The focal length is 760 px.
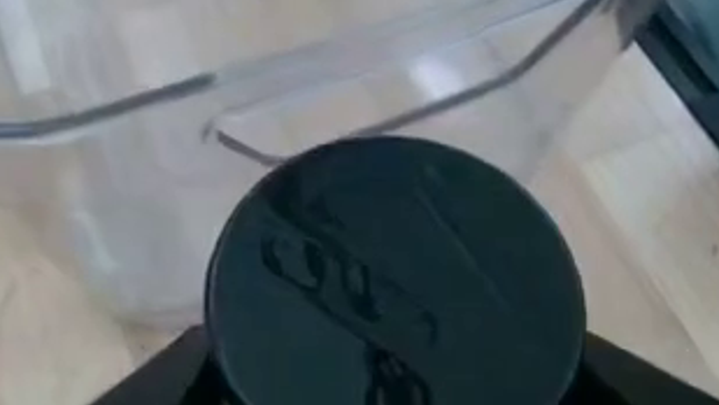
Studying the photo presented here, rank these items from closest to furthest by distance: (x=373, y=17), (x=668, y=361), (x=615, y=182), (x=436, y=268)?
1. (x=436, y=268)
2. (x=668, y=361)
3. (x=615, y=182)
4. (x=373, y=17)

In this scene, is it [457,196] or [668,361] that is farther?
[668,361]

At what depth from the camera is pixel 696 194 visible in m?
0.226

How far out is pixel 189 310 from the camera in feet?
0.651

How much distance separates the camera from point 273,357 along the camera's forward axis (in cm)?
8.0

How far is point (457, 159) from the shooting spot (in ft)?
0.309

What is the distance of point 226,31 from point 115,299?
98 millimetres

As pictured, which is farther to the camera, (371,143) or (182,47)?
(182,47)

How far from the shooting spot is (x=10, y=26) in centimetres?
24.3

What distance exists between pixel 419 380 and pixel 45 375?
14.1 centimetres

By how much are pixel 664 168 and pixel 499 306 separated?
165mm

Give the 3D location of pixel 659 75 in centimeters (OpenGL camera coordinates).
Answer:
(9.5, 4.0, -24.8)

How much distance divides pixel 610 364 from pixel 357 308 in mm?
31

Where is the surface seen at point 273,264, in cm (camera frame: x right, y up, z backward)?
(-1.0, -0.7, -8.6)

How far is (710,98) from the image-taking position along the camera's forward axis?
241 millimetres

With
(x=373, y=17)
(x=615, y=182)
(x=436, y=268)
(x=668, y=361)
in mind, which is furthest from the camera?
(x=373, y=17)

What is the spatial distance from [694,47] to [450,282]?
203 mm

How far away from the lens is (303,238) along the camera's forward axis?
8.7 cm

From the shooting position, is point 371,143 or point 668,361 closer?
point 371,143

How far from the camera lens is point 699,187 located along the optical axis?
22.8cm

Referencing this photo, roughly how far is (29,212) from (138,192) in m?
0.032

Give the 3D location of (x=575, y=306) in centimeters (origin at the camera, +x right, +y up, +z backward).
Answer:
(2.4, -1.1, -8.5)

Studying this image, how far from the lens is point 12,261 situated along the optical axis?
202mm
